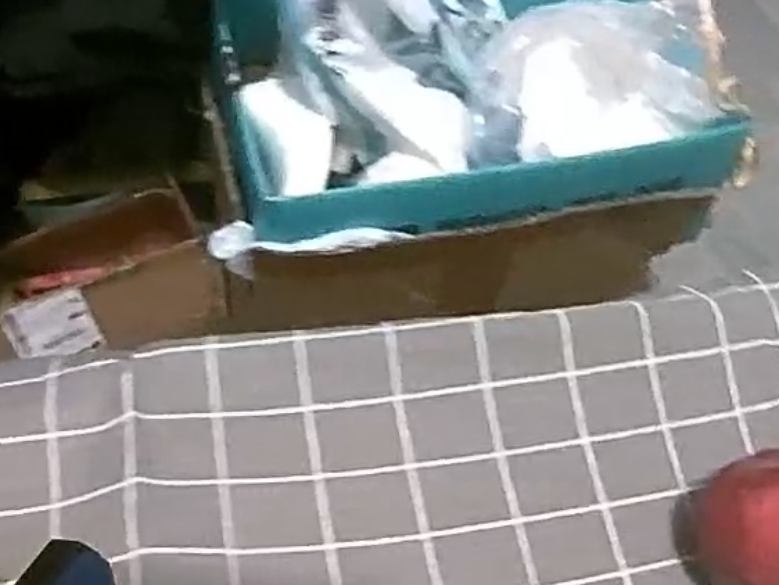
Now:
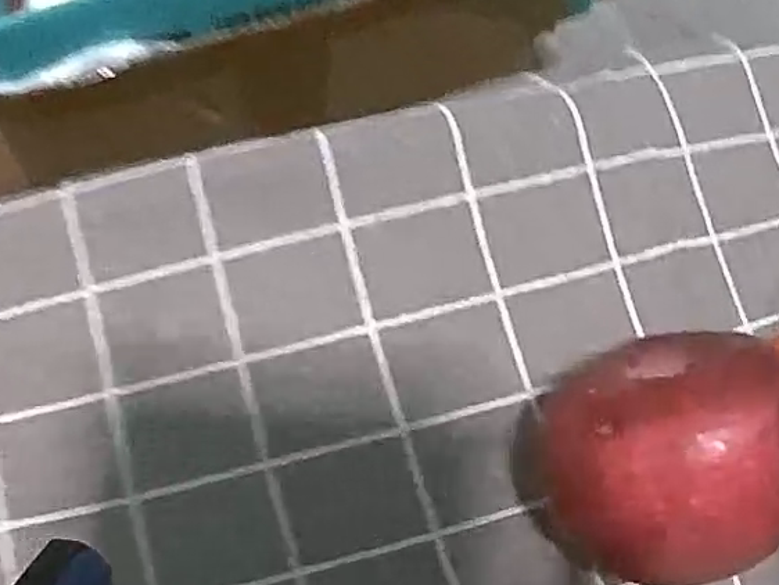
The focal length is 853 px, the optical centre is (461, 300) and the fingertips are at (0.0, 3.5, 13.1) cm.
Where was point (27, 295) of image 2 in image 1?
[352, 395]
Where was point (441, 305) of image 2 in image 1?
[630, 430]
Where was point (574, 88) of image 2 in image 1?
[715, 296]
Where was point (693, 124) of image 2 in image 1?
out of view
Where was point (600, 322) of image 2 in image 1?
[727, 448]
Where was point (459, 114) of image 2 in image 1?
[646, 308]
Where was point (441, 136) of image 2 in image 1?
[634, 321]
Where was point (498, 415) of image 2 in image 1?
[664, 501]
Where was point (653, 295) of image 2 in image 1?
[761, 434]
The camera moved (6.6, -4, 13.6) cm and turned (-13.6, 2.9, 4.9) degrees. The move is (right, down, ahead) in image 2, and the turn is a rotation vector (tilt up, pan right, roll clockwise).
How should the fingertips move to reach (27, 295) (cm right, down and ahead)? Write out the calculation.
In image 1: (352, 395)
Lens distortion: too large to triangulate
Estimated depth ~ 23.8 cm
Right of the camera ~ -13.4 cm
Down from the camera ~ -0.1 cm
From the fingertips = (right, down, depth) - fingertips = (-13.4, -0.1, 23.8) - (0.0, 3.5, 13.1) = (-13.4, -3.6, 10.7) cm
Between the fingers? no
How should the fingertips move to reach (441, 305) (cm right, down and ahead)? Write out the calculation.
In image 1: (630, 430)
Lens distortion: small
Corrected for the turn = (630, 430) rotated by (13.6, -2.9, -4.9) degrees = (586, 213)
Parallax in x = 586 - 441 = 145 px
Pixels from centre = 586 - 461 = 125 px
Depth = (focal length * move right - pixels from centre * move ahead) / parallax = (853 * 6.6 - 125 * 13.6) / 145 = (5629.8 - 1700) / 145 = 3929.8 / 145 = 27.1 cm
Right of the camera = (x - centre x) * depth / focal length = (441 - 461) * 27.1 / 853 = -0.6 cm
Down from the camera = (y - centre y) * depth / focal length = (305 - 300) * 27.1 / 853 = 0.2 cm
From the fingertips = (right, down, depth) - fingertips = (-0.6, 0.2, 27.1) - (0.0, 3.5, 13.1) = (-0.6, -3.3, 14.0) cm
Between the fingers? no
